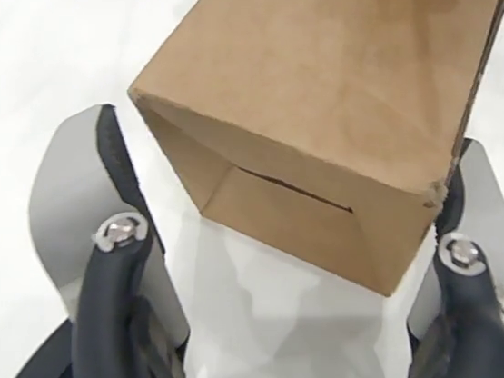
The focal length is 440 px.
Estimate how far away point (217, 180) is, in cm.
13.6
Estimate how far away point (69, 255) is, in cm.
8.5
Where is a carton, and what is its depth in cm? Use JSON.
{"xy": [330, 73], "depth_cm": 11.1}
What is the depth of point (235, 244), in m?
0.168
